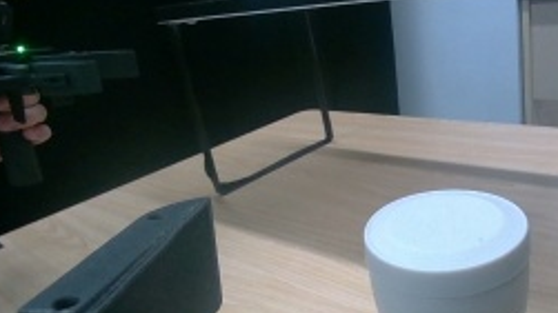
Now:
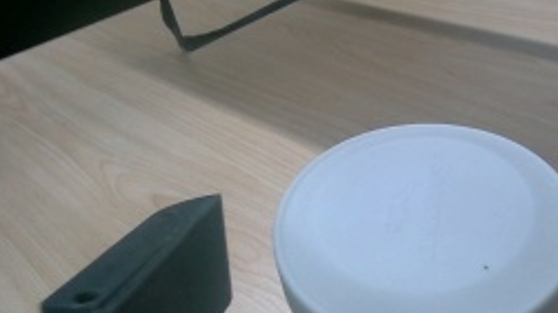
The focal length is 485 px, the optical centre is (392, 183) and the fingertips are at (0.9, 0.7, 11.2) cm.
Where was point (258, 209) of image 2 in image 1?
[298, 307]
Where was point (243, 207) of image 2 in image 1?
[285, 307]
